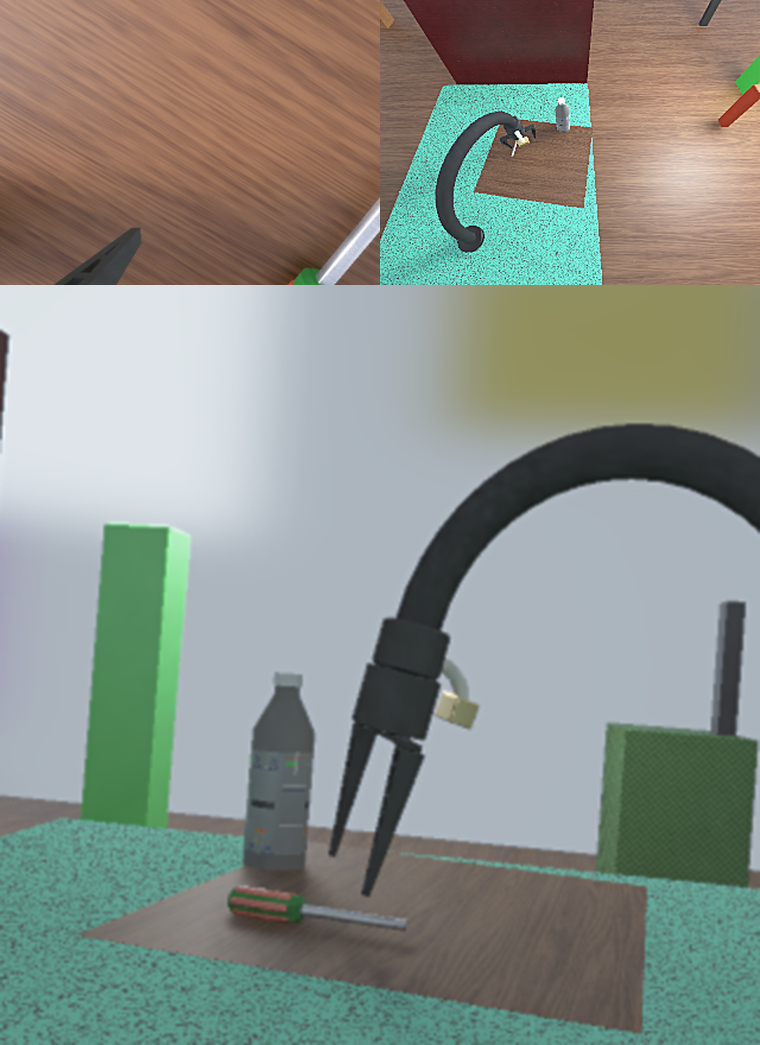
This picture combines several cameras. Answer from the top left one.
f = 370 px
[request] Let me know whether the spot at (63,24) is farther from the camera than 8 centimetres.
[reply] yes
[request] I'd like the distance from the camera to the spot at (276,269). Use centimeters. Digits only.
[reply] 19.0
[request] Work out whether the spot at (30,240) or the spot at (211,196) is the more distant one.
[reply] spot at (30,240)
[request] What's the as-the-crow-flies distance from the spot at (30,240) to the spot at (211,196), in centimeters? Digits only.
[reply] 10.3
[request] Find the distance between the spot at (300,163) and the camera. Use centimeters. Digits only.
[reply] 16.9
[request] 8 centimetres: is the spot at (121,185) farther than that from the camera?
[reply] yes
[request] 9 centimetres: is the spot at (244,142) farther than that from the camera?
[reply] yes
